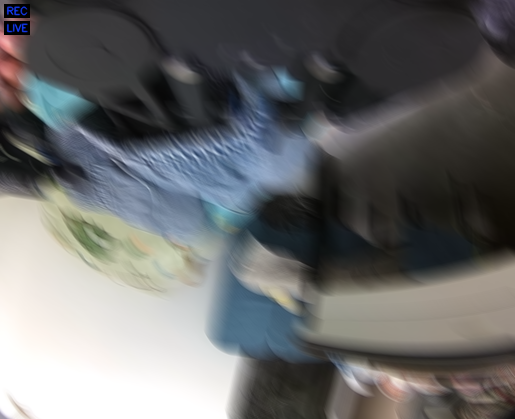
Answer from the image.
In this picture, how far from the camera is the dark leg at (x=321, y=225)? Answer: I'd estimate 77.5 centimetres.
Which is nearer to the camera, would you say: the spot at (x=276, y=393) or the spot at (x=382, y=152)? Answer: The spot at (x=382, y=152).
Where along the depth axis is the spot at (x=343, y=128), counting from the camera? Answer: Roughly 79.3 centimetres.
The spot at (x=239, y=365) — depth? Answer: It's roughly 110.8 centimetres from the lens.
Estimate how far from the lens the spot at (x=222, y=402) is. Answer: Its depth is about 98.2 centimetres.
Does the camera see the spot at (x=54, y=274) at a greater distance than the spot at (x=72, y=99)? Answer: Yes
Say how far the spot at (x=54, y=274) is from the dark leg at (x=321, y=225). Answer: It's about 131.2 centimetres.
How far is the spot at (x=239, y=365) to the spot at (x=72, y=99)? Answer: Roughly 138.9 centimetres in a straight line.
